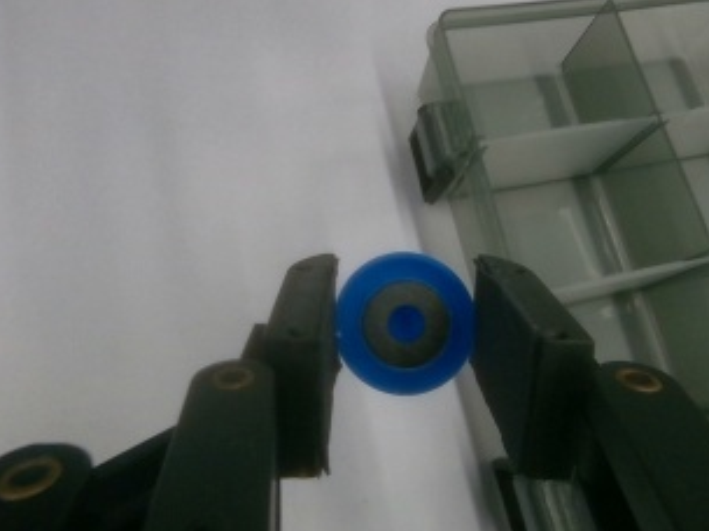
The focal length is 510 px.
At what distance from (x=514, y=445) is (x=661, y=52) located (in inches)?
8.35

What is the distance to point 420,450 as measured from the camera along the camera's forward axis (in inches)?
6.57

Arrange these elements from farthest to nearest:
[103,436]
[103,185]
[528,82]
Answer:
[528,82] → [103,185] → [103,436]

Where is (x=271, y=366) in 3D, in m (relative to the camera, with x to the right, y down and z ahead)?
(-0.011, 0.014, 0.070)

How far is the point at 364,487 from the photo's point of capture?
162mm

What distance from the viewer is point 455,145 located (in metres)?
0.157

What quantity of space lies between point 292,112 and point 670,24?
15.2 cm

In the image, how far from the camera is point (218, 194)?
0.604 ft

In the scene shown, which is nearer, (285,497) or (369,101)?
(285,497)

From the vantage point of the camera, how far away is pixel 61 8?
198mm

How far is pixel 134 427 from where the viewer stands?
16.0cm

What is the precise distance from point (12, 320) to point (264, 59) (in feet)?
0.429

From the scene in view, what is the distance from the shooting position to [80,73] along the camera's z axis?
0.192 metres

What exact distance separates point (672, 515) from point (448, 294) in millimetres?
46

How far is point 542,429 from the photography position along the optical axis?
0.070 meters

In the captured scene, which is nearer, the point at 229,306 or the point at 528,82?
the point at 229,306

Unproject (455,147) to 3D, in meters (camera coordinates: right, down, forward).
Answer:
(0.032, -0.037, 0.157)

